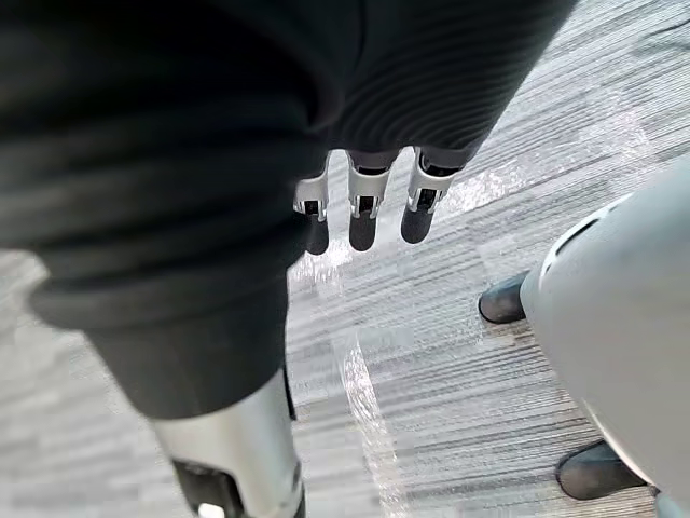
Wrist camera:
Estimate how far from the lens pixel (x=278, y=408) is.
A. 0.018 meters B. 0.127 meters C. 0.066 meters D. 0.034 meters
C
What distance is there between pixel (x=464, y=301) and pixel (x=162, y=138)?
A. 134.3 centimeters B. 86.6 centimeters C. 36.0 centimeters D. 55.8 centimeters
D
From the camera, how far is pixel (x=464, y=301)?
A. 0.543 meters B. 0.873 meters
A
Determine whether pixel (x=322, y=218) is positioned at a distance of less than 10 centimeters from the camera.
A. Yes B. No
B
